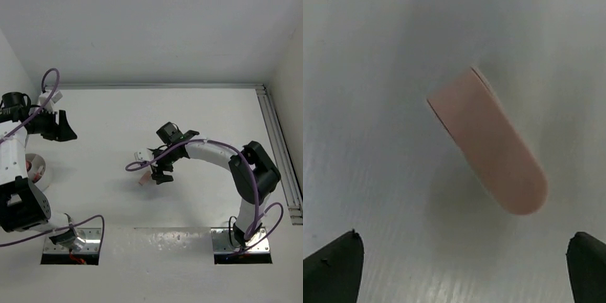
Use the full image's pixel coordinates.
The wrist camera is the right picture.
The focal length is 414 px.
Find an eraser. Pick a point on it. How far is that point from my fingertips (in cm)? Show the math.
Where the fingertips would meet: at (464, 245), depth ≈ 14.9 cm
Eraser: at (489, 142), depth ≈ 16.1 cm
Forward = object depth − fingertip depth = 16.1 − 14.9 = 1.2 cm
Right of the fingertips ≈ 0.9 cm
Down from the fingertips ≈ -3.8 cm
Total distance = √(forward² + right² + down²) = √(1.2² + 0.9² + (-3.8)²) = 4.1 cm
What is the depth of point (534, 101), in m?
0.192
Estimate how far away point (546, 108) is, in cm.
19.3
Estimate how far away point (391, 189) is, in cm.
19.6
